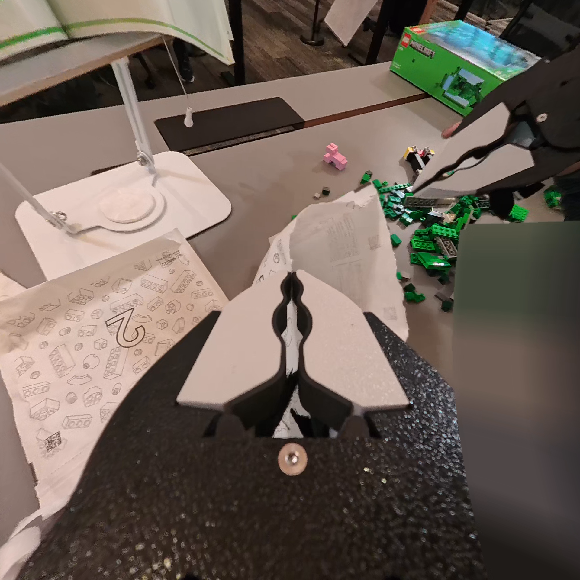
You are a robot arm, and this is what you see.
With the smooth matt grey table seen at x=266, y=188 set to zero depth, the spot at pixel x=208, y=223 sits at -49 millimetres.
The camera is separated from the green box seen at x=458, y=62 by 504 millimetres.
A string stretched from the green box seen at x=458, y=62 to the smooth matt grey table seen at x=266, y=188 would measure 513 millimetres.
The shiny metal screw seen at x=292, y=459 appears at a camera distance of 52 millimetres.
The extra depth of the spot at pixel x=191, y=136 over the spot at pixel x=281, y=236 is 267 millimetres.
